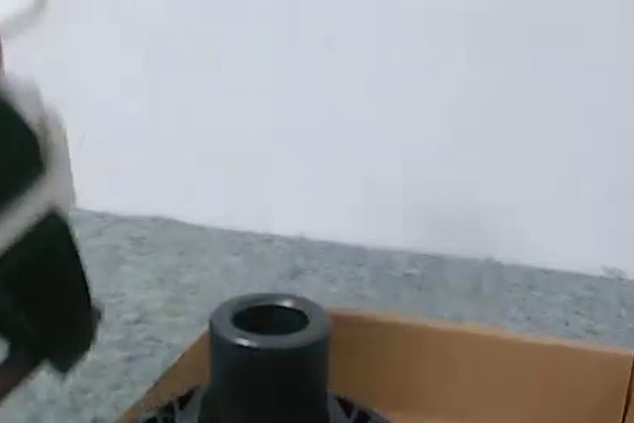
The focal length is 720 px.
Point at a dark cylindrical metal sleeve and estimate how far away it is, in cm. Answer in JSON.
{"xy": [264, 402], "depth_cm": 10.5}
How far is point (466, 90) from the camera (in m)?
0.419
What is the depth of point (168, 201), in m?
0.518
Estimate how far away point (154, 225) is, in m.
0.512
